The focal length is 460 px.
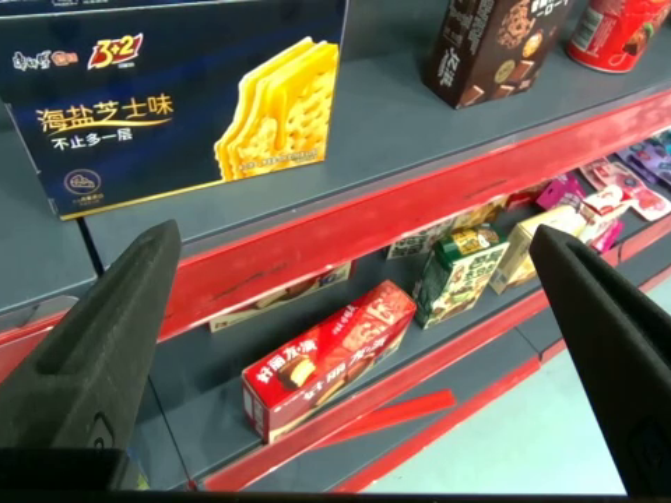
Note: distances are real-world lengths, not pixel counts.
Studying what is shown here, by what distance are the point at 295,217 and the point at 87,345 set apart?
0.632 feet

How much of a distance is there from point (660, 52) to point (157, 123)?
1.687 ft

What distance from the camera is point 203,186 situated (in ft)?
0.876

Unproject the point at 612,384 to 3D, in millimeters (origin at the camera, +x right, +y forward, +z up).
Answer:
(55, 91, -26)

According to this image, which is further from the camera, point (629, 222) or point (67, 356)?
point (629, 222)

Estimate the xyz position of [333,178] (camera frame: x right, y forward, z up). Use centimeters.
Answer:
(-0.2, 28.8, 4.6)

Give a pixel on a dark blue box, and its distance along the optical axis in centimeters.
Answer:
(161, 97), 21.5 centimeters

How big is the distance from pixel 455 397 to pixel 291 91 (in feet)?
2.680

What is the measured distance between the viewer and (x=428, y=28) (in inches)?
17.59

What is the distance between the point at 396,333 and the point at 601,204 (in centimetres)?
41.3

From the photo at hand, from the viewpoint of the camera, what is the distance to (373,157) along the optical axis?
30.7cm

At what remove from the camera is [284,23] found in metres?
0.216

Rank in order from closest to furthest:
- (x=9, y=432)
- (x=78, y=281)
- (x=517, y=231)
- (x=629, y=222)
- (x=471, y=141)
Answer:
(x=9, y=432) < (x=78, y=281) < (x=471, y=141) < (x=517, y=231) < (x=629, y=222)

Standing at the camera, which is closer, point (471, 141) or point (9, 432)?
point (9, 432)

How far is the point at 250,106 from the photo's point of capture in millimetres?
241

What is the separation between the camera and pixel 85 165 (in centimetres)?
22.3

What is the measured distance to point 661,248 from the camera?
1.220m

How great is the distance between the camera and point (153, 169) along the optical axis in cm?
24.2
